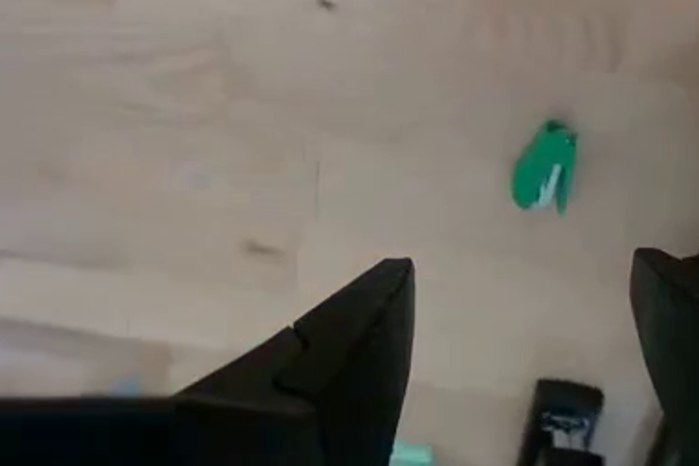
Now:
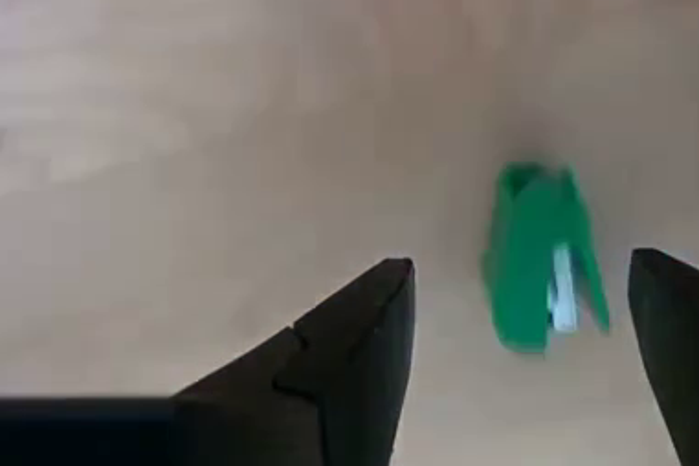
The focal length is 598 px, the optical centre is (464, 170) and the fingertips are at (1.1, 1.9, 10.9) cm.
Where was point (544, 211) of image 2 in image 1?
[557, 145]
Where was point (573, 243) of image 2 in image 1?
[564, 165]
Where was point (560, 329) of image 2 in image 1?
[541, 204]
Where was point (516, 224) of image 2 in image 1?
[541, 146]
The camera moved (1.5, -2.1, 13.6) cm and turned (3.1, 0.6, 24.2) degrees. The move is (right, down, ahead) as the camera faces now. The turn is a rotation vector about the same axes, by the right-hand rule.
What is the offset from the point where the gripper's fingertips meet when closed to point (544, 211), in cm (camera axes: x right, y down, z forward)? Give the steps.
Same point in image 1: (557, 145)
Lens distortion: small
With the camera's turn undone = (557, 145) rotated by (-3.1, -0.6, -24.2) degrees = (539, 142)
Disparity in y = 142 − 211 = -69 px
Pixels from centre = 142 − 170 = -28 px
Depth = (focal length × move down − pixels from centre × move ahead) / disparity = (598 × (-2.1) − (-28) × 13.6) / (-69) = (-1255.8 − (-380.8)) / (-69) = -875 / (-69) = 12.7 cm
Right of the camera = (x − centre x) × depth / focal length = (544 − 464) × 12.7 / 598 = 1.7 cm
Down from the camera = (y − centre y) × depth / focal length = (211 − 170) × 12.7 / 598 = 0.9 cm
From the fingertips = (right, down, depth) − fingertips = (1.7, 0.9, 12.7) − (1.1, 1.9, 10.9) = (0.6, -1.0, 1.8) cm
Would the fingertips close on that exact spot? no
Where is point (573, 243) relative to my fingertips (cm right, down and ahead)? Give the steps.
Same point in image 1: (564, 165)
Lens distortion: small
With the camera's turn undone = (564, 165) rotated by (-3.1, -0.6, -24.2) degrees = (554, 157)
Disparity in y = 157 − 243 = -86 px
Pixels from centre = 157 − 170 = -13 px
Depth = (focal length × move down − pixels from centre × move ahead) / disparity = (598 × (-2.1) − (-13) × 13.6) / (-86) = (-1255.8 − (-176.8)) / (-86) = -1079 / (-86) = 12.5 cm
Right of the camera = (x − centre x) × depth / focal length = (573 − 464) × 12.5 / 598 = 2.3 cm
Down from the camera = (y − centre y) × depth / focal length = (243 − 170) × 12.5 / 598 = 1.5 cm
From the fingertips = (right, down, depth) − fingertips = (2.3, 1.5, 12.5) − (1.1, 1.9, 10.9) = (1.2, -0.4, 1.6) cm
Would the fingertips close on that exact spot? no
